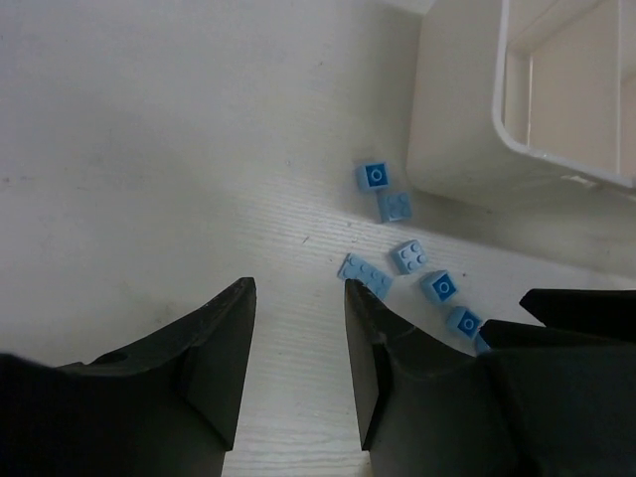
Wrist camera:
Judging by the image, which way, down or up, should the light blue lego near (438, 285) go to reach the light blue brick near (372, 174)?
up
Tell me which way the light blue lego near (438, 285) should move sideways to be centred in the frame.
left
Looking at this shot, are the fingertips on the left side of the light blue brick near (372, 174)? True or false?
true
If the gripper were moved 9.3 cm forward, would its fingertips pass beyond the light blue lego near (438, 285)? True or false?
true
